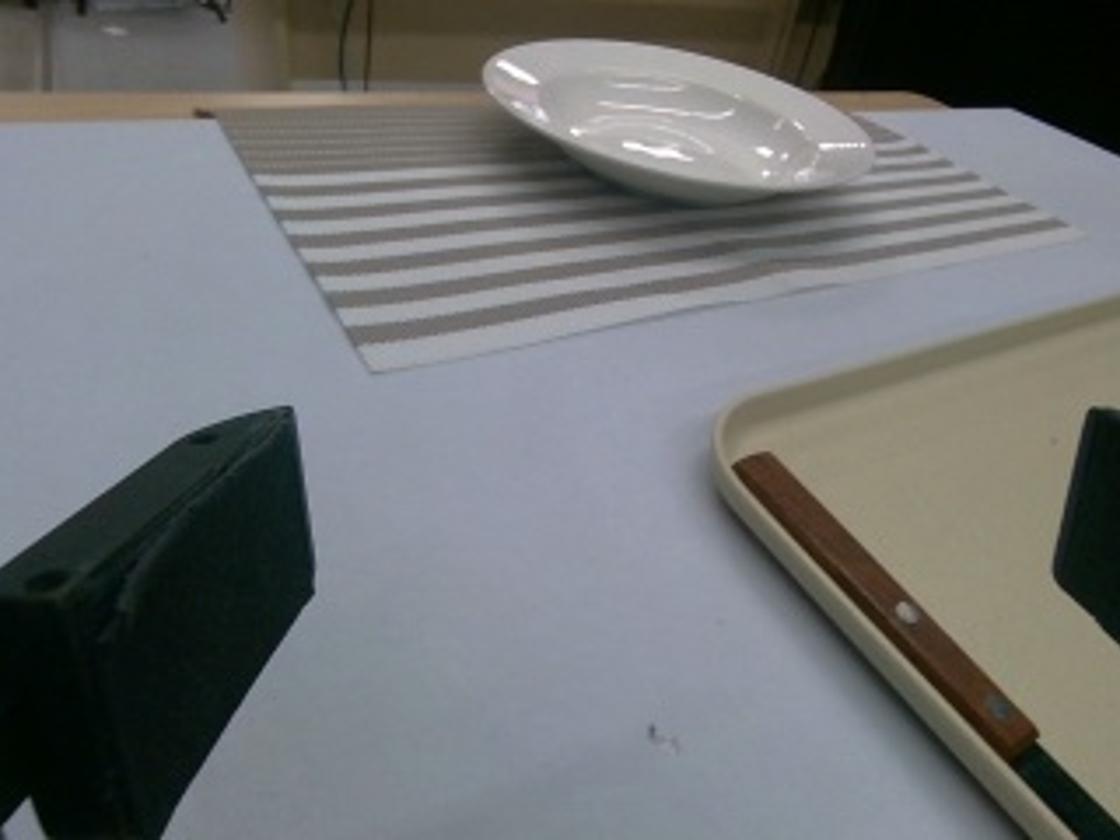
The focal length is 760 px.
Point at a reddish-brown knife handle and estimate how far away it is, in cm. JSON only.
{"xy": [855, 572], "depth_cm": 19.4}
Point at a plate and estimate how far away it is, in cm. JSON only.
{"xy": [691, 131], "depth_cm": 45.2}
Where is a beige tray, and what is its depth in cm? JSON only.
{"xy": [925, 439], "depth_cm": 26.4}
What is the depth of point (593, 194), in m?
0.382
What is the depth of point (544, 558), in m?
0.199
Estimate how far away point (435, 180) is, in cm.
36.3
